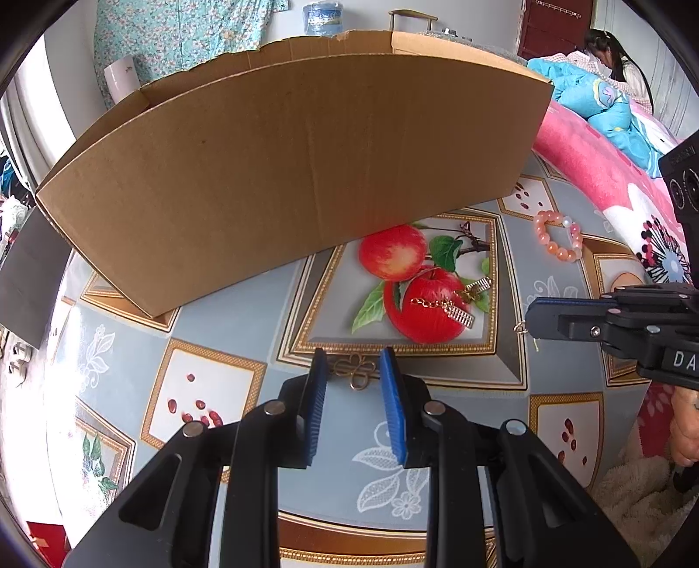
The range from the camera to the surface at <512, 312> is 140 millimetres.
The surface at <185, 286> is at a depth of 134 millimetres.
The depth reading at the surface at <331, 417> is 115 millimetres.
